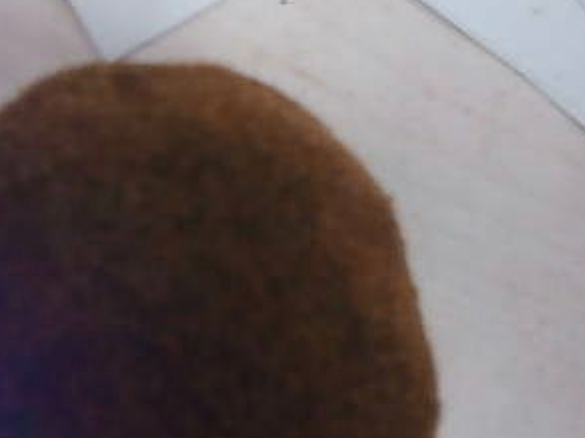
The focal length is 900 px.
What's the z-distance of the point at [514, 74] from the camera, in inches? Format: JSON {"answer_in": 5.6}
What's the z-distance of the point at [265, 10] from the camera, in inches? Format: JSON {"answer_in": 5.2}
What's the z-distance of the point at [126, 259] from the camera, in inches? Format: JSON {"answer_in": 3.0}
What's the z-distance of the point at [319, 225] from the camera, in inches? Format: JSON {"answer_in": 3.2}
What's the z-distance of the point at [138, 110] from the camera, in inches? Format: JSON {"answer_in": 3.2}
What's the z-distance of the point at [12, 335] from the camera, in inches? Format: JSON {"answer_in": 3.0}
